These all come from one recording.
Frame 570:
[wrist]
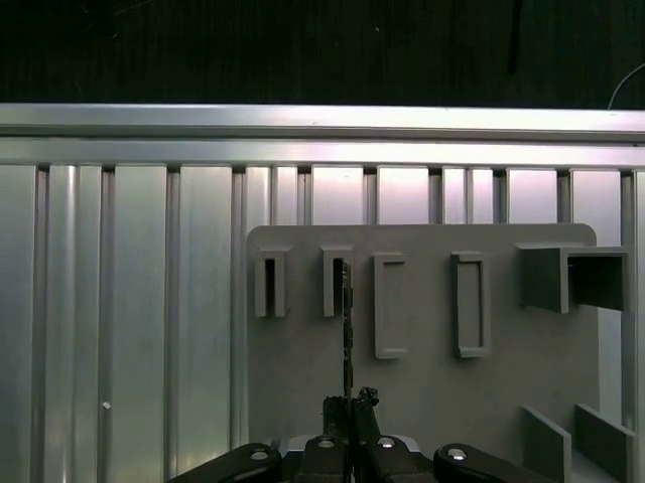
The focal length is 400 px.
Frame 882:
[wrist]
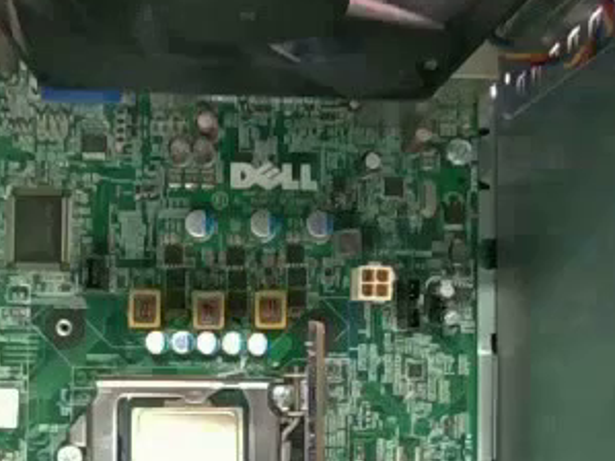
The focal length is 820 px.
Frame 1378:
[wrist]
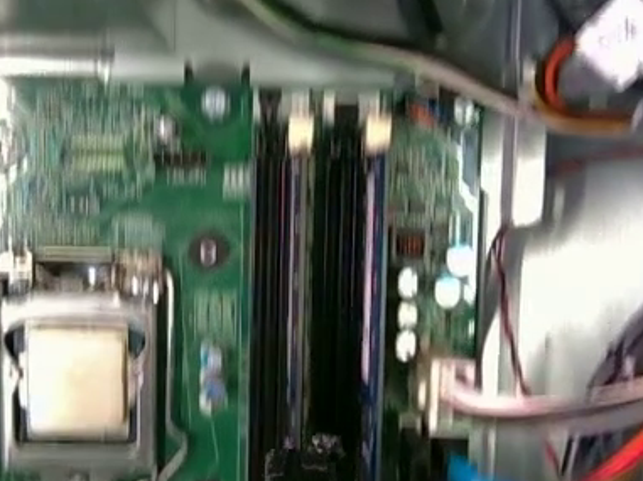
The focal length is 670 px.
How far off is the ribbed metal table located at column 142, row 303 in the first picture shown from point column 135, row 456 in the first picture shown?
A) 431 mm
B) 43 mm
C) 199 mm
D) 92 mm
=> D) 92 mm
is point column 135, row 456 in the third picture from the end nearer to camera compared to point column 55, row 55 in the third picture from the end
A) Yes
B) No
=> A) Yes
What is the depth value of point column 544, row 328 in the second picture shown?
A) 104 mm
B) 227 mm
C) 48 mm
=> B) 227 mm
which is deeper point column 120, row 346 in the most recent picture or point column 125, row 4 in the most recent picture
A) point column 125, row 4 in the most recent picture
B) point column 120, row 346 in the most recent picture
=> B) point column 120, row 346 in the most recent picture
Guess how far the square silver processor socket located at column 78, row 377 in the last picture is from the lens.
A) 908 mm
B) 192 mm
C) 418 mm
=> B) 192 mm
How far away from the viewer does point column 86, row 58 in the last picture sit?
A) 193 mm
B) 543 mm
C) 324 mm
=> A) 193 mm
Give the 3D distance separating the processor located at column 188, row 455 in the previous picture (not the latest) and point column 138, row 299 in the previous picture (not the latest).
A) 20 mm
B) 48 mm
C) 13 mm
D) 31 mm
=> B) 48 mm
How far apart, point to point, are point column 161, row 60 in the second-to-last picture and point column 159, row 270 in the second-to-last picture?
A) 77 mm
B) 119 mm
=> A) 77 mm
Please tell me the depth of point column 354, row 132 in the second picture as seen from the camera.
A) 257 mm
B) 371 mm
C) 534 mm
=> A) 257 mm
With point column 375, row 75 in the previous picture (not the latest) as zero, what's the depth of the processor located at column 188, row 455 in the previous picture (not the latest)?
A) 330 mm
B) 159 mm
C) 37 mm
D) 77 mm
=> C) 37 mm
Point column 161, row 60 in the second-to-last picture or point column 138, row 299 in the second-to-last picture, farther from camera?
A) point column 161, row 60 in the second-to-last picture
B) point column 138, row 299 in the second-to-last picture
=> B) point column 138, row 299 in the second-to-last picture
